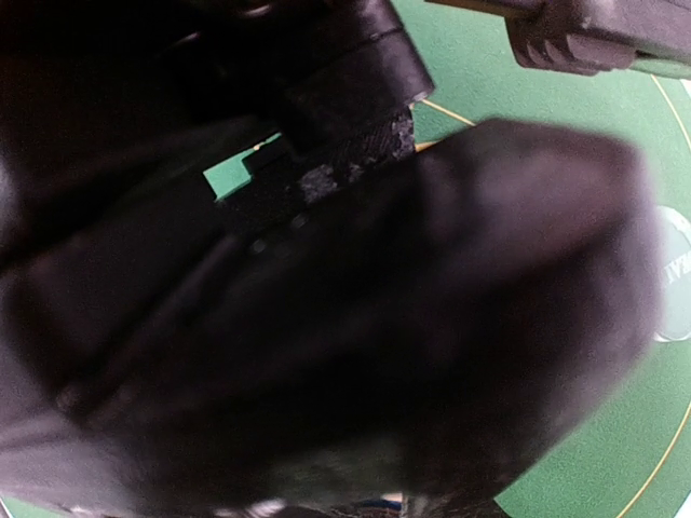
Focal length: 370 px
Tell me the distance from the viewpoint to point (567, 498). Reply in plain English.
About 0.100 m.
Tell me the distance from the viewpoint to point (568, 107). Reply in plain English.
It's 0.134 m away.
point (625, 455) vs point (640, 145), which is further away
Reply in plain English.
It's point (640, 145).
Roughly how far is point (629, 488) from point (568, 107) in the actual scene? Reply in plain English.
I get 0.166 m.
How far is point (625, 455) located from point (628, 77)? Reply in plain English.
I'd say 0.182 m.
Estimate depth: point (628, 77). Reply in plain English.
The depth is 0.139 m.
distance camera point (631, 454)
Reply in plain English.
About 0.103 m from the camera.
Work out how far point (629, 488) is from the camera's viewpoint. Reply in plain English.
It's 0.099 m away.
